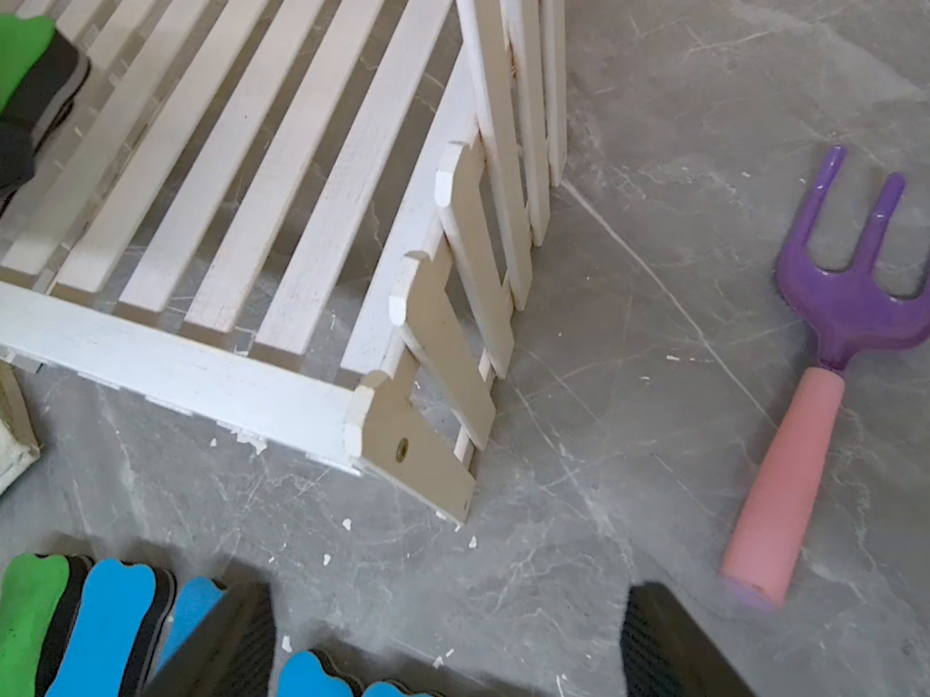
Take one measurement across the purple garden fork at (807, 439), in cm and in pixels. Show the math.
Physical size ≈ 21.5 cm
Edges: (753, 605), (896, 173)
Size in the image = √((896 - 753)² + (605 - 173)²) = 455 px
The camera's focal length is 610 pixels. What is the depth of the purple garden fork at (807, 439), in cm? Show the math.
Depth = focal length × physical size / size in the image = 610 × 21.5 / 455 = 28.8 cm
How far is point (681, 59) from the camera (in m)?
0.395
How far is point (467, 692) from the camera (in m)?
0.269
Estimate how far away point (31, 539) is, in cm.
33.8
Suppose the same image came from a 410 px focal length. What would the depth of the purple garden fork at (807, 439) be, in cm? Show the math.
Depth = focal length × physical size / size in the image = 410 × 21.5 / 455 = 19.4 cm
